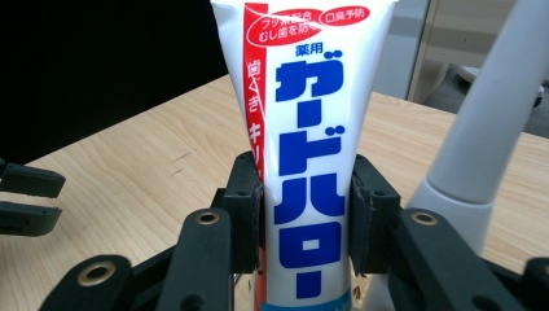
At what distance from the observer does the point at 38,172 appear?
0.770 ft

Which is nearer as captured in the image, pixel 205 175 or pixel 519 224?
pixel 519 224

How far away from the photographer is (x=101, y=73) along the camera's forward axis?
1.035m

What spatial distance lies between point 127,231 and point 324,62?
24.7cm

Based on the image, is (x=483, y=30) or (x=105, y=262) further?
(x=483, y=30)

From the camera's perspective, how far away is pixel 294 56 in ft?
0.279

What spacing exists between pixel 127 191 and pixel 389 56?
1.306 m

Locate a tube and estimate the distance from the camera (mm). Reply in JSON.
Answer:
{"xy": [304, 161], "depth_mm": 84}

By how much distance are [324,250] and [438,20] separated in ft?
4.380

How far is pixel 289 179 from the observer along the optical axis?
84 millimetres

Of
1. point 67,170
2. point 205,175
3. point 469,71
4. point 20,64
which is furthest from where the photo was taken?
point 469,71

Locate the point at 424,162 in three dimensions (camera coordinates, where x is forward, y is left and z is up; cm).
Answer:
(30.1, -16.1, -0.8)

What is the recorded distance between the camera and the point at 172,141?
365 millimetres

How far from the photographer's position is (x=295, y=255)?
0.085 m

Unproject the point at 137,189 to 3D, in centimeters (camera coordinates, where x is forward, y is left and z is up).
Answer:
(29.8, 14.5, -3.7)

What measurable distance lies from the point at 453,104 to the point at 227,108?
59.09 inches

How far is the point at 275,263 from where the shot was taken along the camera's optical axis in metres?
0.086

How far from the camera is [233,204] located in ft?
0.246
